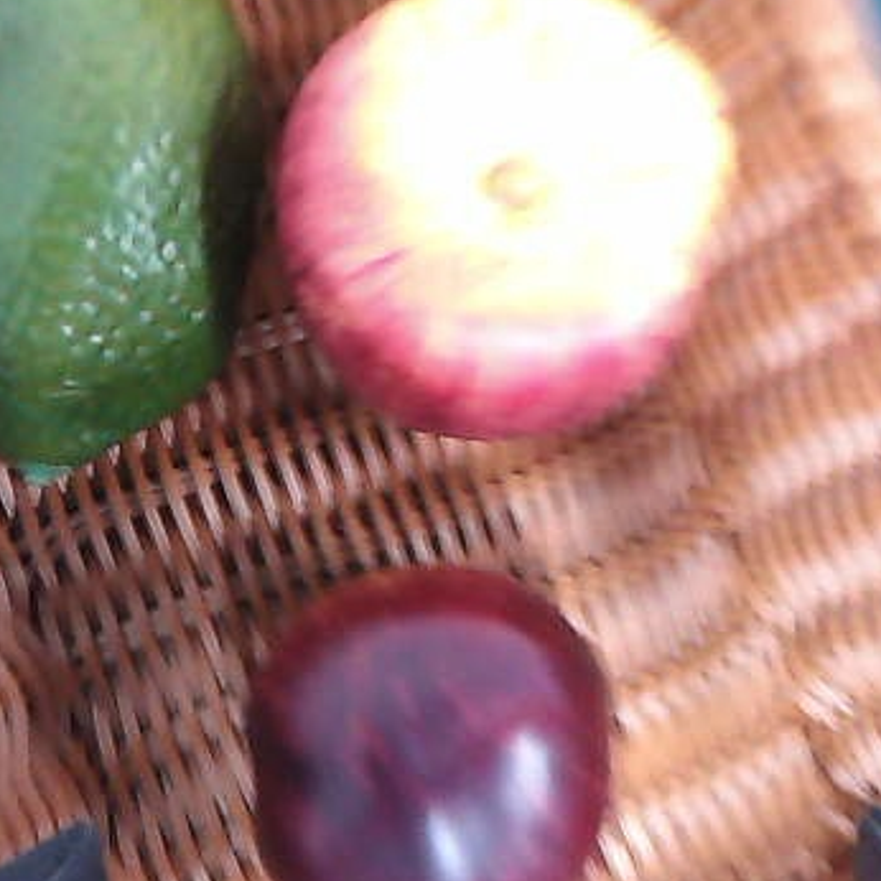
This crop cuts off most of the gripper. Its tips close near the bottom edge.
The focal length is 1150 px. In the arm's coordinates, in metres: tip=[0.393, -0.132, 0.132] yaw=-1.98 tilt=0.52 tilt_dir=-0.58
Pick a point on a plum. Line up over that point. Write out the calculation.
Plum: pixel (429, 757)
Where the gripper would land: (468, 828)
Gap right in the picture ≈ -0.005 m
Gap up in the picture ≈ 0.010 m
Picture right, in the arm's axes = (cos(yaw), sin(yaw)) = (cos(-1.98), sin(-1.98)) = (-0.398, -0.917)
Picture up, in the arm's axes = (-sin(yaw), cos(yaw)) = (0.917, -0.398)
Move = gap right × picture right + gap up × picture up = -0.005 × (-0.398, -0.917) + 0.010 × (0.917, -0.398) = (0.011, 0.001) m
Target = tip + move = (0.393, -0.132) + (0.011, 0.001) = (0.404, -0.131) m
Length of the move = √(0.011² + 0.001²) = 0.011 m
Lined up already (within 0.02 m)? 0.011 < 0.02, so yes
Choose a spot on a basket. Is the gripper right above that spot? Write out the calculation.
Basket: pixel (721, 726)
Where the gripper would land: (468, 828)
Gap right in the picture ≈ 0.055 m
Gap up in the picture ≈ 0.015 m
Picture right, in the arm's axes = (cos(yaw), sin(yaw)) = (cos(-1.98), sin(-1.98)) = (-0.398, -0.917)
Picture up, in the arm's axes = (-sin(yaw), cos(yaw)) = (0.917, -0.398)
Move = gap right × picture right + gap up × picture up = 0.055 × (-0.398, -0.917) + 0.015 × (0.917, -0.398) = (-0.008, -0.056) m
Target = tip + move = (0.393, -0.132) + (-0.008, -0.056) = (0.385, -0.188) m
Length of the move = √((-0.008)² + (-0.056)²) = 0.057 m
Lined up (within 0.02 m)? 0.057 ≥ 0.02, so no
